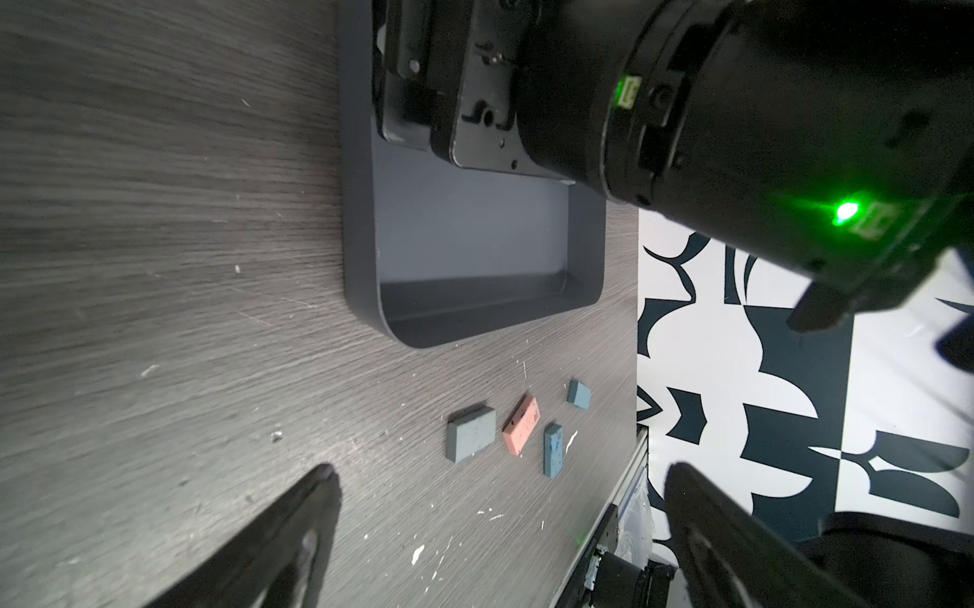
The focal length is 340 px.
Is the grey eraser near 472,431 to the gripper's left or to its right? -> left
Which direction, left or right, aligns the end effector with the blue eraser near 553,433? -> right
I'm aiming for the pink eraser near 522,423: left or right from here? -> right
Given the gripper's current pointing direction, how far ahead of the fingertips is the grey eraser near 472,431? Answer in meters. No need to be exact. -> approx. 0.12 m
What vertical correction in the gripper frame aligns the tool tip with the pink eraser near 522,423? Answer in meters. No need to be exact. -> down by 0.15 m
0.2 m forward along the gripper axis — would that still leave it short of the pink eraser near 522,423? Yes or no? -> no
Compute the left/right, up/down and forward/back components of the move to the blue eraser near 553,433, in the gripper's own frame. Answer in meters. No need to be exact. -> right by 0.06 m; down by 0.20 m; forward by 0.20 m
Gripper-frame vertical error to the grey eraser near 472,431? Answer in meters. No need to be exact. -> down by 0.11 m
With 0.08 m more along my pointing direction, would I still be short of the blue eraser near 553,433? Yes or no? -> yes
